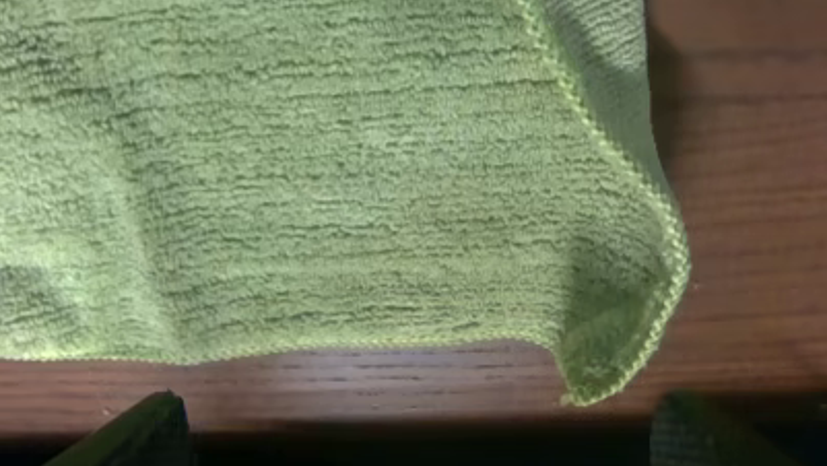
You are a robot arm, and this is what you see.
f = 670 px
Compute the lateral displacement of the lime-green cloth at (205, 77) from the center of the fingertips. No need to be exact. Close to 5 centimeters to the left.
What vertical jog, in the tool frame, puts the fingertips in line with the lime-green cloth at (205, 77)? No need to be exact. The gripper should go 3 centimeters up.
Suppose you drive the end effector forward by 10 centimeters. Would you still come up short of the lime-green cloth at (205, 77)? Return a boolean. False
